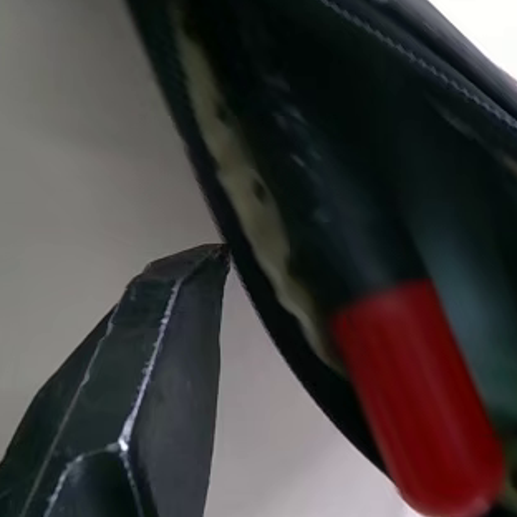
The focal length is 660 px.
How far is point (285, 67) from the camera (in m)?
0.099
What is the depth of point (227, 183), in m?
0.102
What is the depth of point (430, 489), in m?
0.088
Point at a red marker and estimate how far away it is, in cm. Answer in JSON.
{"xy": [415, 393], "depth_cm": 8.8}
